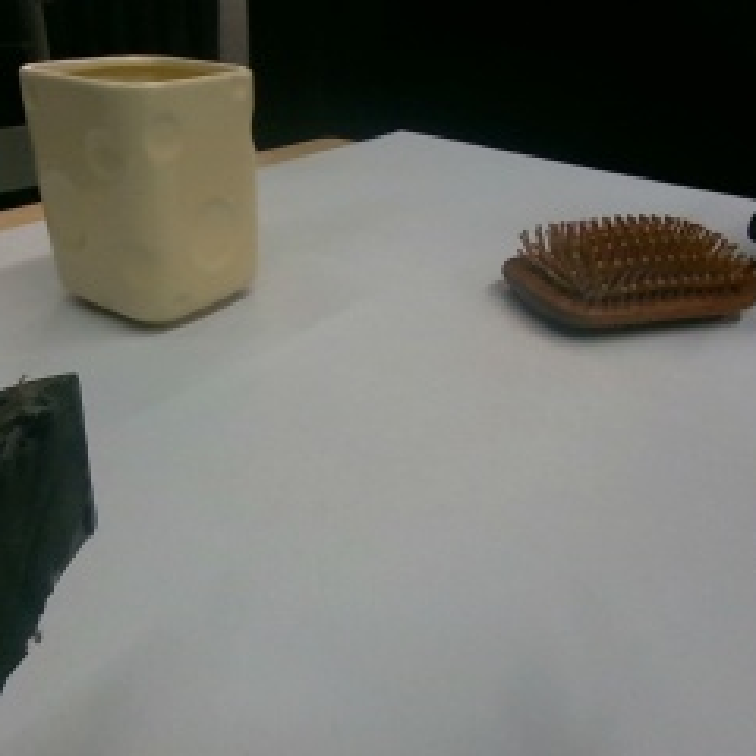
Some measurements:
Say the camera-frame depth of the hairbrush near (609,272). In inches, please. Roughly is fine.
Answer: 14
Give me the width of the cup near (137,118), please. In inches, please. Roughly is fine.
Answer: 4
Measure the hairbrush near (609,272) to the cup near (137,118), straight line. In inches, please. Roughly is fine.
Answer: 9
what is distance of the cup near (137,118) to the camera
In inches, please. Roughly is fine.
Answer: 11
